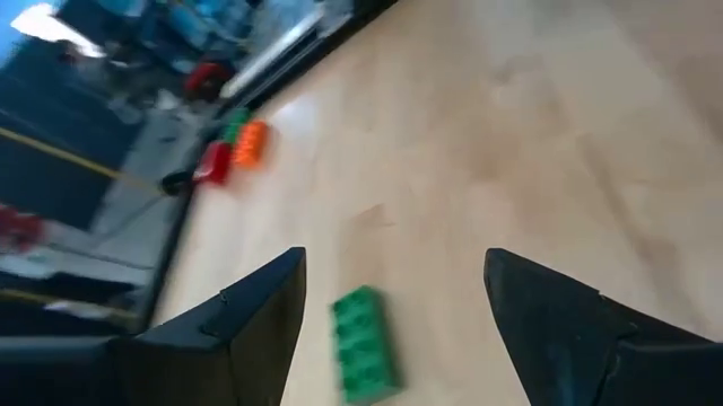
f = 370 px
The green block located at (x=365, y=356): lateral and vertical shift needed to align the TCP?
left: 10 millimetres, down: 97 millimetres

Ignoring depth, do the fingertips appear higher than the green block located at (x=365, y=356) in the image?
yes

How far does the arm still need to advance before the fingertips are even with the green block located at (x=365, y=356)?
71 millimetres

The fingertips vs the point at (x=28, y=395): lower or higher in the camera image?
higher

